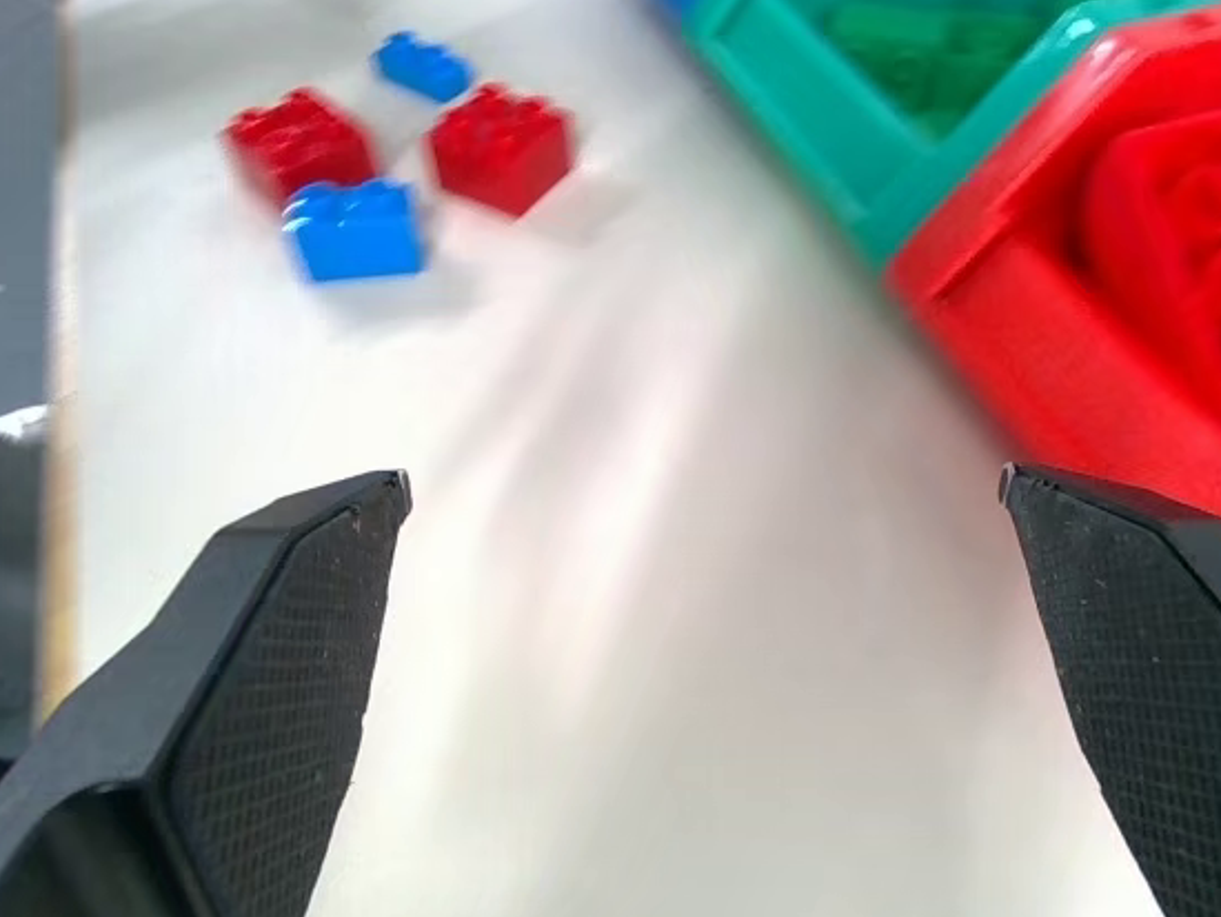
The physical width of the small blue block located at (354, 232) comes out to 3 cm.
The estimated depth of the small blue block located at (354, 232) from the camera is 23 cm.
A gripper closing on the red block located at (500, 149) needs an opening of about 4 cm.
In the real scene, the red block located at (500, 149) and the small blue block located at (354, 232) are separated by 5 cm, point to point.
